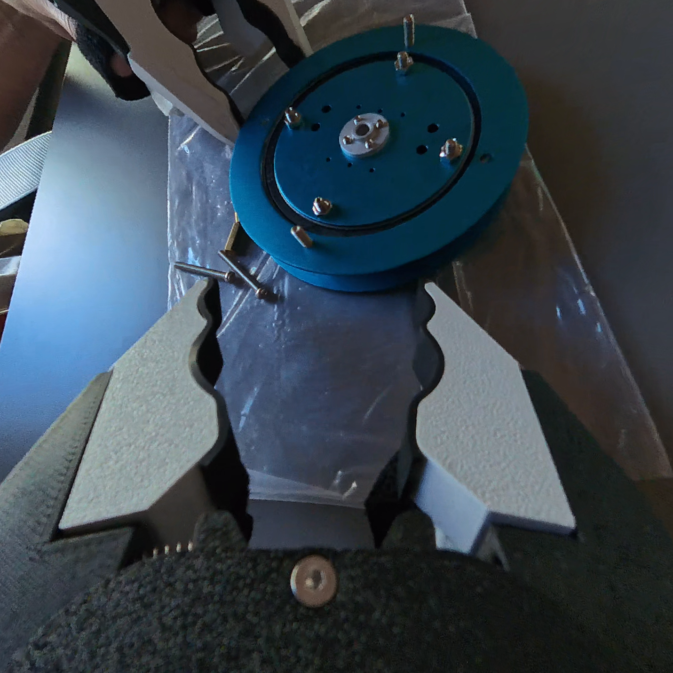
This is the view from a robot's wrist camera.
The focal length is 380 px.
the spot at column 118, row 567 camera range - 0.055m
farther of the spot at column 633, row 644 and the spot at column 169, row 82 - the spot at column 169, row 82
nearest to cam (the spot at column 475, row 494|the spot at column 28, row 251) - the spot at column 475, row 494
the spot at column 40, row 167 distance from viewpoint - 0.433m
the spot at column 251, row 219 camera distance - 0.154m
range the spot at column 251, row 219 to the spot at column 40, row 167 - 0.455m
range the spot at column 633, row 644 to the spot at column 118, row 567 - 0.069m
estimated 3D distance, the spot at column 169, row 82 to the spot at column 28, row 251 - 0.151m
